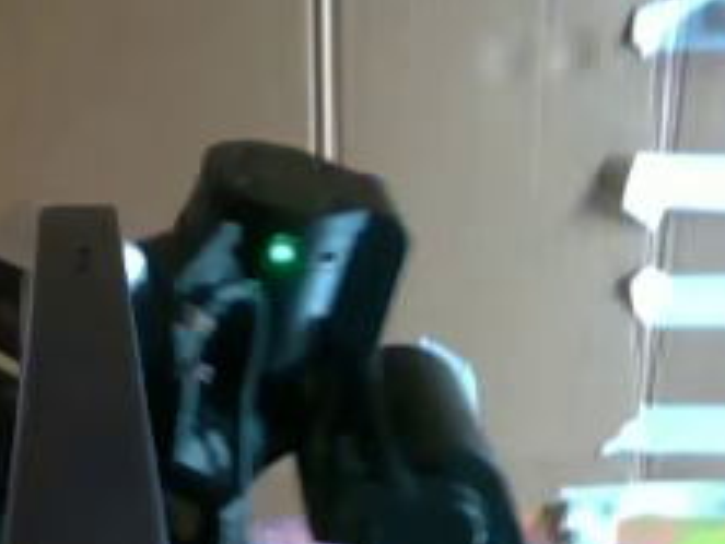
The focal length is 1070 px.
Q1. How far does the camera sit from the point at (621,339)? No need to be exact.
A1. 112 centimeters

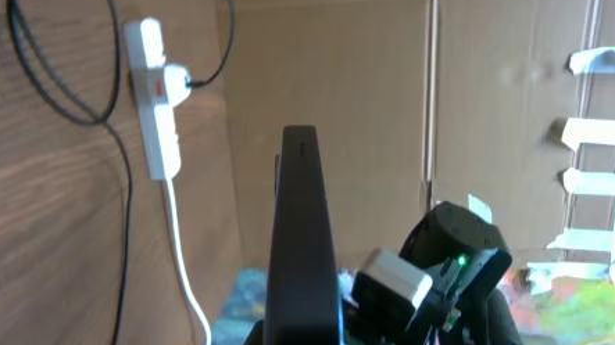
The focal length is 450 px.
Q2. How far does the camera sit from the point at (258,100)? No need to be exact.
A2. 99 centimeters

